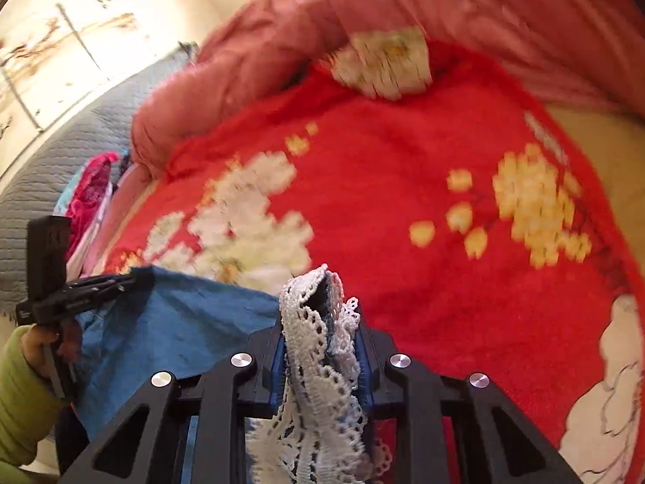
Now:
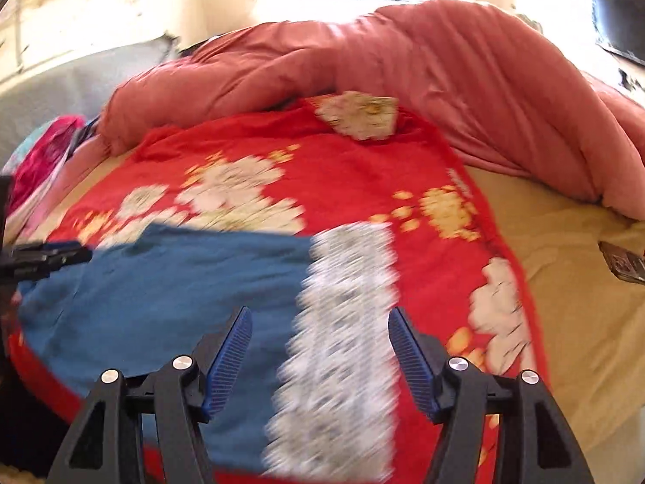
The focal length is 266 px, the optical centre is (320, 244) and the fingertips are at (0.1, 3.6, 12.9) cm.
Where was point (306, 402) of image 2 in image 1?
out of view
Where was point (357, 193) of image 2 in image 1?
[392, 188]
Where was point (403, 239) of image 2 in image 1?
[464, 278]
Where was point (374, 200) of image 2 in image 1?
[417, 197]
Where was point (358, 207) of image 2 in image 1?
[393, 215]
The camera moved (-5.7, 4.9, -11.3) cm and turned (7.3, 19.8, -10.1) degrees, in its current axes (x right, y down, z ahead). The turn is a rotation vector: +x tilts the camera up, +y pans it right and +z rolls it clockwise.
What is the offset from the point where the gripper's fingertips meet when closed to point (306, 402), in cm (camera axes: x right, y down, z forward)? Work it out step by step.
Same point in image 1: out of view, so can't triangulate
Depth by eye: about 13.6 cm
Right of the camera: about -0.8 cm
Down from the camera: about 9.2 cm
Offset = (right, down, depth) - fingertips = (-0.8, 9.2, 13.6) - (0.1, 3.6, 12.9) = (-0.9, 5.6, 0.7) cm
Between the fingers? no
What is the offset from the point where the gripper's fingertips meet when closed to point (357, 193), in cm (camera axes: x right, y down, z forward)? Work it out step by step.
Same point in image 1: (392, 188)
Lens distortion: small
Corrected for the turn = (392, 188) rotated by (-7.3, -19.8, 10.1) degrees = (304, 229)
Parallax in x = 304 - 357 = -53 px
Pixels from centre = 304 - 320 = -16 px
Depth = (focal length * move right - pixels from centre * move ahead) / parallax = (266 * (-5.7) - (-16) * (-11.3)) / (-53) = (-1516.2 - 180.8) / (-53) = -1697 / (-53) = 32.0 cm
Right of the camera: about 4.6 cm
Down from the camera: about -6.3 cm
Offset = (right, down, depth) - fingertips = (4.6, -6.3, 32.0) - (0.1, 3.6, 12.9) = (4.5, -9.9, 19.1) cm
Between the fingers? no
